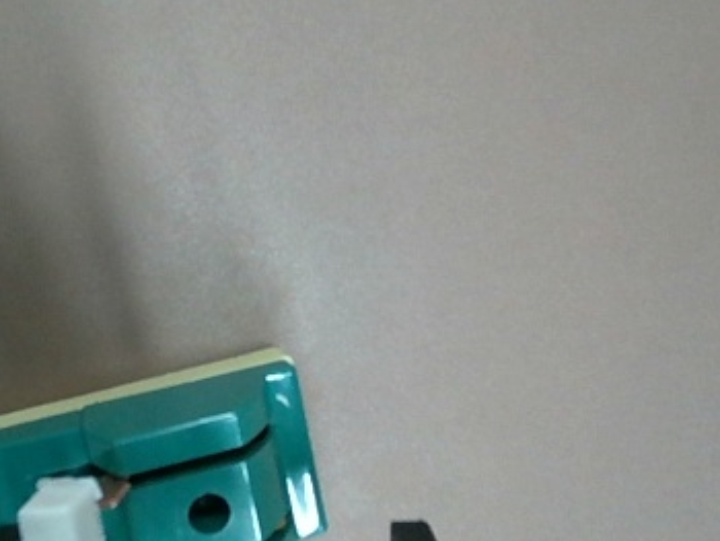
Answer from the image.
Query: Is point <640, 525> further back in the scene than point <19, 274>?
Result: yes
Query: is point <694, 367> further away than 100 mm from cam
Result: yes
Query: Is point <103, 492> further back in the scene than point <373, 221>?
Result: no
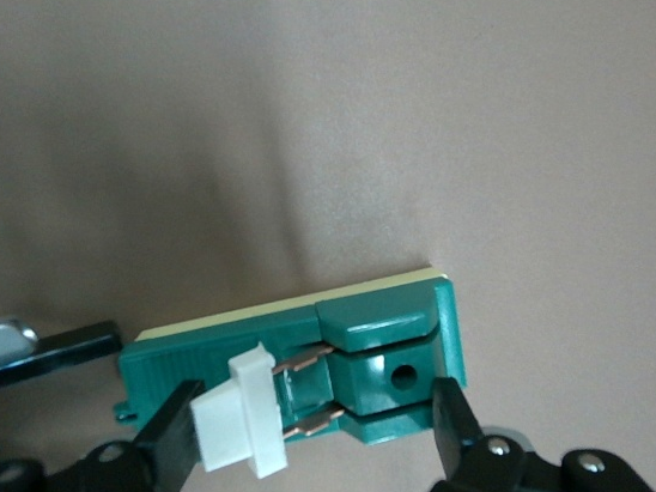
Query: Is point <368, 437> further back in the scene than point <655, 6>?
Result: no
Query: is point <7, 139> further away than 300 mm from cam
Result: no
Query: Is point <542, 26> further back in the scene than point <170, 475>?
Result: yes
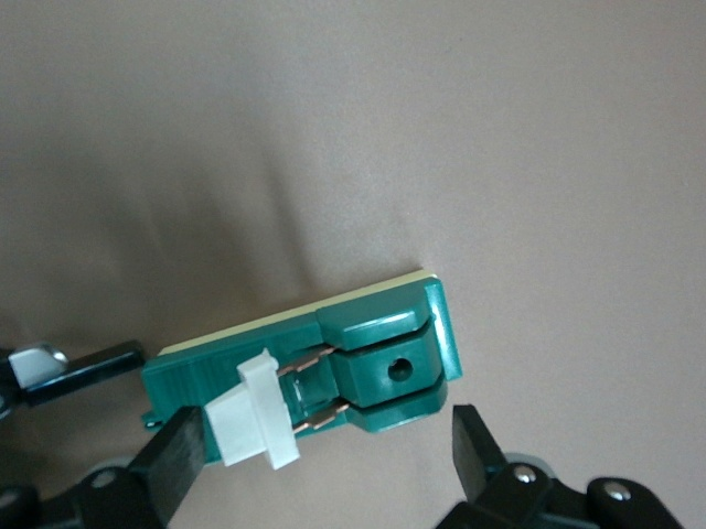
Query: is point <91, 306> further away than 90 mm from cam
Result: yes
